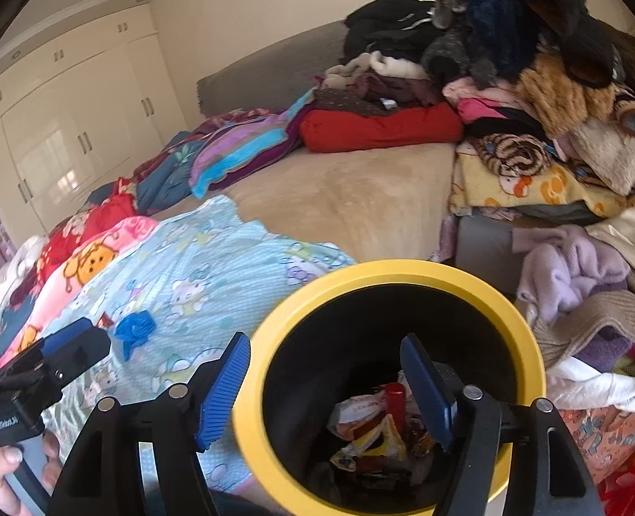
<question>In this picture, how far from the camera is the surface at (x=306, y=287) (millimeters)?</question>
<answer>293 mm from the camera.</answer>
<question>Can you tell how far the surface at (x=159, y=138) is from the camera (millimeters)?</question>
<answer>About 2426 mm from the camera.</answer>
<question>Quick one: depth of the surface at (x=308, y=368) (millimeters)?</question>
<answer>Its depth is about 303 mm.</answer>
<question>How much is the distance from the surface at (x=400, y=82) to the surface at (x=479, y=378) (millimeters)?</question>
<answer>Just about 866 mm.</answer>
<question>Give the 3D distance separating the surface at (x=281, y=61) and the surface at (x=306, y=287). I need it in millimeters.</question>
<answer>Roughly 1701 mm in a straight line.</answer>
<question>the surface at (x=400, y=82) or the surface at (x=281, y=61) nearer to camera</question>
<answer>Looks like the surface at (x=400, y=82).</answer>
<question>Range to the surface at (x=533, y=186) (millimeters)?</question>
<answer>514 mm or so.</answer>
